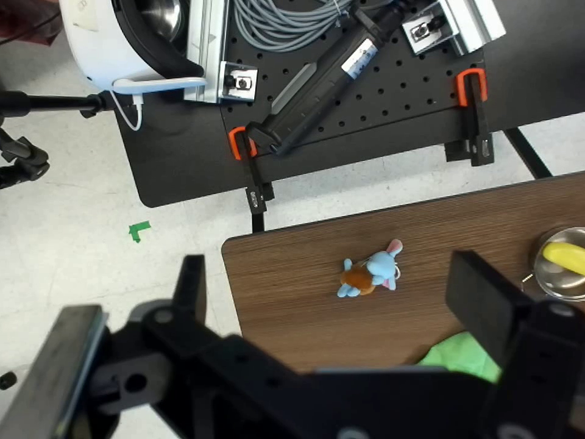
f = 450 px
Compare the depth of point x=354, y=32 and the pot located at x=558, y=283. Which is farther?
the pot located at x=558, y=283
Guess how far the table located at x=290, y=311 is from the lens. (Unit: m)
0.691 m
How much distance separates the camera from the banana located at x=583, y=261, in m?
0.604 m
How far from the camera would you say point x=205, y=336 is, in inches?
3.9 in
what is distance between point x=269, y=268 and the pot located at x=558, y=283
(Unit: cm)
39.6 cm
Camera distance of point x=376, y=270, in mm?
623 mm
